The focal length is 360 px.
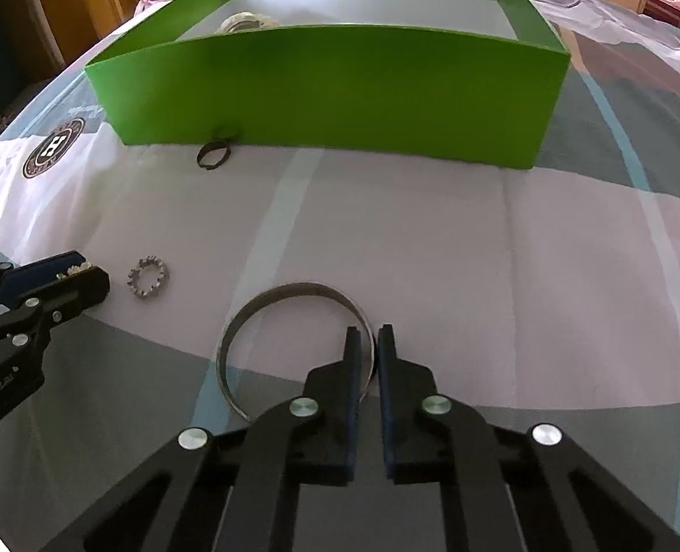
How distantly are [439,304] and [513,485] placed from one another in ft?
0.271

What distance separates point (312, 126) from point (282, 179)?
0.032m

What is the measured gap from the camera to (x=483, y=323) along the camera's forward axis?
0.132 m

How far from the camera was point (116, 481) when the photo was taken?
0.358 feet

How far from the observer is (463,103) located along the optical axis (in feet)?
0.469

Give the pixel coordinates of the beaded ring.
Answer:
(149, 279)

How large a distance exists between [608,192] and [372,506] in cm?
19.8

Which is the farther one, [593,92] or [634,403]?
[593,92]

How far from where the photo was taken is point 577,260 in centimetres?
14.0

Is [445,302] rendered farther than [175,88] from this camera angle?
No

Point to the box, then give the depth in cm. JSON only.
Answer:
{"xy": [328, 103], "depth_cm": 16.0}

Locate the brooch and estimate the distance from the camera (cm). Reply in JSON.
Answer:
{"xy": [75, 270], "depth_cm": 14.0}

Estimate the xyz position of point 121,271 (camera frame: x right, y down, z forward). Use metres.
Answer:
(-0.115, 0.000, 0.161)

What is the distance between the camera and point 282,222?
166mm

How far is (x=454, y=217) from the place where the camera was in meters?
0.159

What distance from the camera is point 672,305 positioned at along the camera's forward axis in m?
0.120

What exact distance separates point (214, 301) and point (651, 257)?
0.220 metres

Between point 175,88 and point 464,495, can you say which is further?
point 175,88

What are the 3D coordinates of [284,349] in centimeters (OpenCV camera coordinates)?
(-2.2, 2.8, 13.6)

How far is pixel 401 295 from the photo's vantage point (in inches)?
5.59

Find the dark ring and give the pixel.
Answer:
(215, 155)
